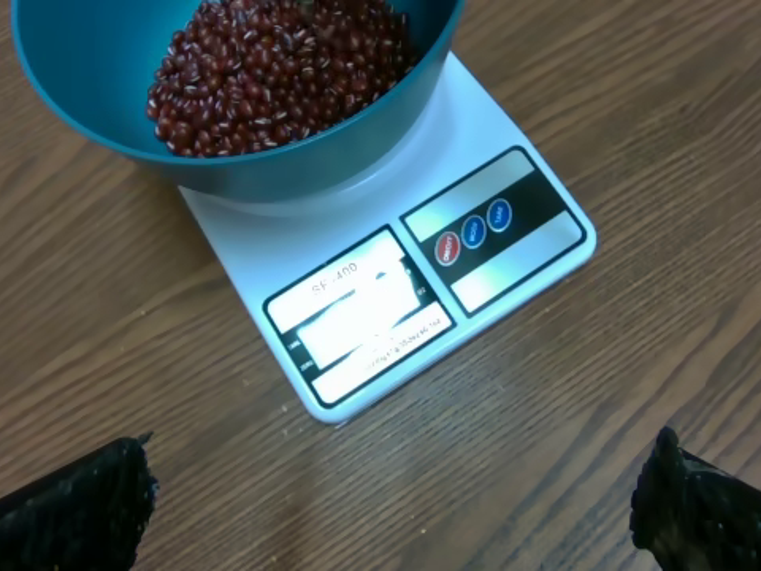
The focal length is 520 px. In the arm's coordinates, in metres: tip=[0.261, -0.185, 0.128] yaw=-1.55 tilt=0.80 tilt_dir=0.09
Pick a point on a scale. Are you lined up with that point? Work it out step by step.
Scale: at (381, 267)
Going straight down, the gripper lands at: (422, 471)
Gap right in the picture ≈ -0.017 m
Gap up in the picture ≈ 0.086 m
Picture right, in the arm's axes = (cos(yaw), sin(yaw)) = (cos(-1.55), sin(-1.55)) = (0.021, -1.000)
Picture up, in the arm's axes = (-sin(yaw), cos(yaw)) = (1.000, 0.021)
Move = gap right × picture right + gap up × picture up = -0.017 × (0.021, -1.000) + 0.086 × (1.000, 0.021) = (0.086, 0.019) m
New position = tip + move = (0.261, -0.185) + (0.086, 0.019) = (0.347, -0.166) m
Length of the move = √(0.086² + 0.019²) = 0.088 m
Lined up (within 0.02 m)? 0.088 ≥ 0.02, so no
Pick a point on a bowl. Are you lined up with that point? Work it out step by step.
Bowl: at (92, 42)
Going straight down, the gripper lands at: (422, 471)
Gap right in the picture ≈ -0.135 m
Gap up in the picture ≈ 0.168 m
Picture right, in the arm's axes = (cos(yaw), sin(yaw)) = (cos(-1.55), sin(-1.55)) = (0.021, -1.000)
Picture up, in the arm's axes = (-sin(yaw), cos(yaw)) = (1.000, 0.021)
Move = gap right × picture right + gap up × picture up = -0.135 × (0.021, -1.000) + 0.168 × (1.000, 0.021) = (0.165, 0.139) m
New position = tip + move = (0.261, -0.185) + (0.165, 0.139) = (0.426, -0.046) m
Length of the move = √(0.165² + 0.139²) = 0.216 m
Lined up (within 0.02 m)? 0.216 ≥ 0.02, so no
